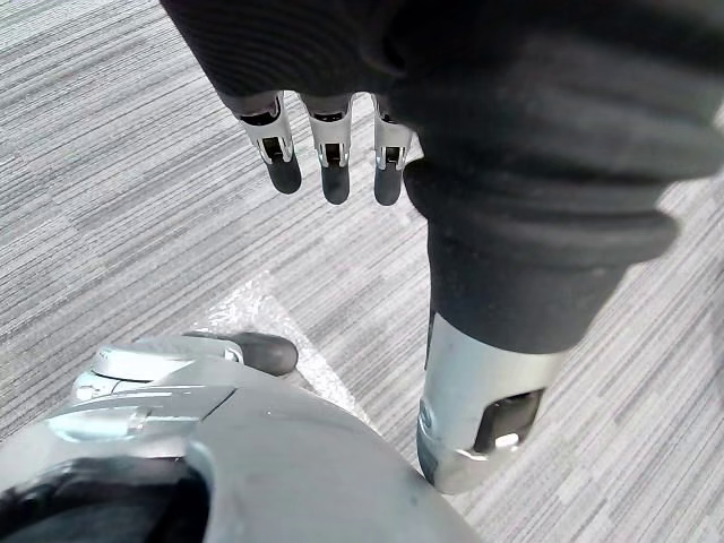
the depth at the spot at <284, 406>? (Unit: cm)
About 11.7 cm from the camera.
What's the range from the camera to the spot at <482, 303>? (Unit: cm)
I'd estimate 6.8 cm.
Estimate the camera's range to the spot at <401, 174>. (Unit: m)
Roughly 0.178 m from the viewpoint.
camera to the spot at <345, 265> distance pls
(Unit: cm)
I'd say 58.2 cm.
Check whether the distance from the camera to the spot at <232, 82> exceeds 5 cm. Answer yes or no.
yes
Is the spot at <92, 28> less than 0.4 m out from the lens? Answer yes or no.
no
